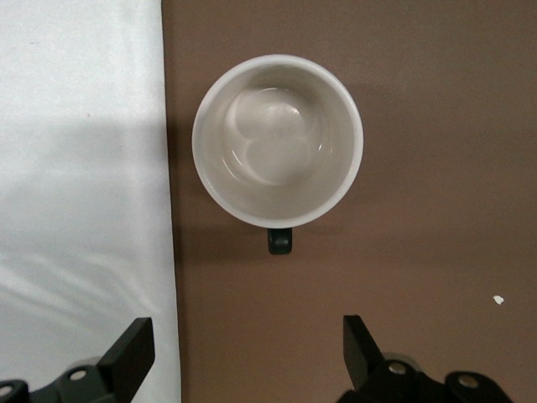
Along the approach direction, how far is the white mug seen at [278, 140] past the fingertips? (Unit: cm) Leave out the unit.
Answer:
11.0
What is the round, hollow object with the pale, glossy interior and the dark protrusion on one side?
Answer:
It is a mug, viewed from above, with a dark handle.
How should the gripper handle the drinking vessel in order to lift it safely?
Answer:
The gripper should grasp it gently but firmly by its handle or rim and keep it level, as it may chip or break if dropped.
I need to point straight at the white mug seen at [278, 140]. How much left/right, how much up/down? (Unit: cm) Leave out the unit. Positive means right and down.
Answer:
[+1.8, -9.8]
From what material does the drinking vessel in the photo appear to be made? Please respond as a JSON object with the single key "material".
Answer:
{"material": "glazed ceramic"}
